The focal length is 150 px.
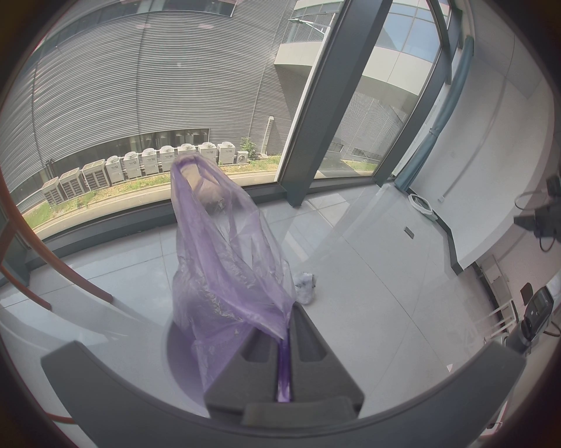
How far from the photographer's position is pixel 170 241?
0.481 meters

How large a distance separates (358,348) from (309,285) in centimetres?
30.7

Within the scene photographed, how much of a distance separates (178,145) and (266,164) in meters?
0.416

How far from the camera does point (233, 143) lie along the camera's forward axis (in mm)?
555

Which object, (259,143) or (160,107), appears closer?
(160,107)

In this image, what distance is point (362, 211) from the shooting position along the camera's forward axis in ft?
3.474

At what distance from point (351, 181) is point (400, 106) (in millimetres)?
883

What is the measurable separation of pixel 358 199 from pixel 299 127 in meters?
0.819

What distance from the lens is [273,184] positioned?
83.4 cm

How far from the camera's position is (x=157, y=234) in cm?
48.0

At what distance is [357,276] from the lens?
0.624m

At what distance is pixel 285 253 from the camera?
0.629 meters

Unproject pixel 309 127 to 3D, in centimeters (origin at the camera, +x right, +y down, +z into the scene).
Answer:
(12.8, -42.4, 58.7)

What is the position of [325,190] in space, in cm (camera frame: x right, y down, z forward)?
(32.3, -24.8, 106.5)

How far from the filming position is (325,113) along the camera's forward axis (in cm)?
51.2

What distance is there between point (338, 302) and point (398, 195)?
1990mm

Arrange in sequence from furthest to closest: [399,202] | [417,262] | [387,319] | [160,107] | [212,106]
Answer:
[399,202] > [417,262] > [387,319] > [212,106] > [160,107]

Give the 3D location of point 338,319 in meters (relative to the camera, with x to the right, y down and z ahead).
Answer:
(0.208, 0.342, 0.469)

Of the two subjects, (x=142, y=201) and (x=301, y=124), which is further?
(x=301, y=124)

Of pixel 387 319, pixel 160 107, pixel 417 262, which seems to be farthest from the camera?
pixel 417 262

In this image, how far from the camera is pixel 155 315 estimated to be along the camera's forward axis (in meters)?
0.314

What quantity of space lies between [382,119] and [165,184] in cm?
154.5

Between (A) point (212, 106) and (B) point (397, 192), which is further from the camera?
(B) point (397, 192)
